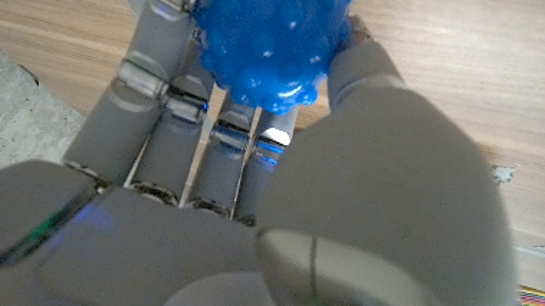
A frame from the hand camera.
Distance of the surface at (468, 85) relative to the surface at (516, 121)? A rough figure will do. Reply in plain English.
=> About 46mm.
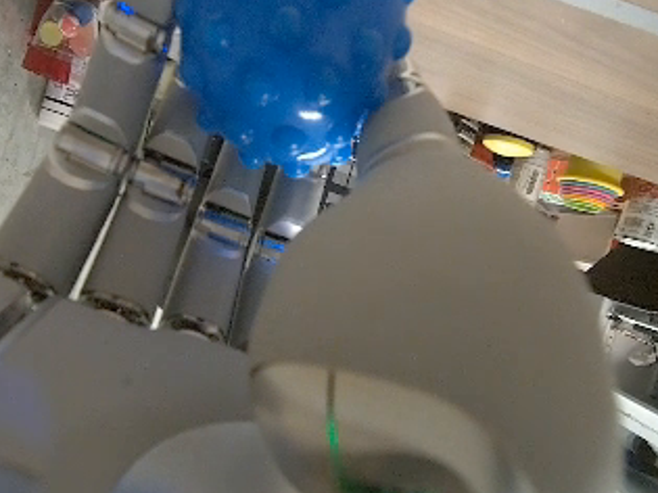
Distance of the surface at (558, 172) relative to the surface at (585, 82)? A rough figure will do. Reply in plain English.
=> About 443mm.
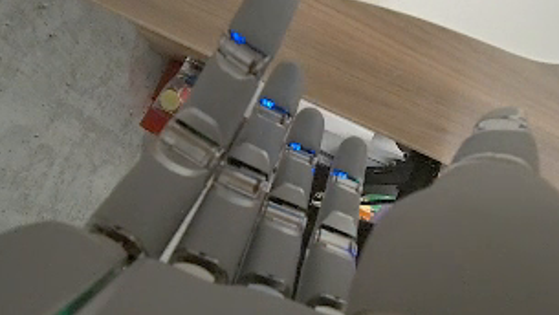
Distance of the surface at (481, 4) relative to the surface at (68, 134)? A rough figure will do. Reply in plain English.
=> About 685mm.
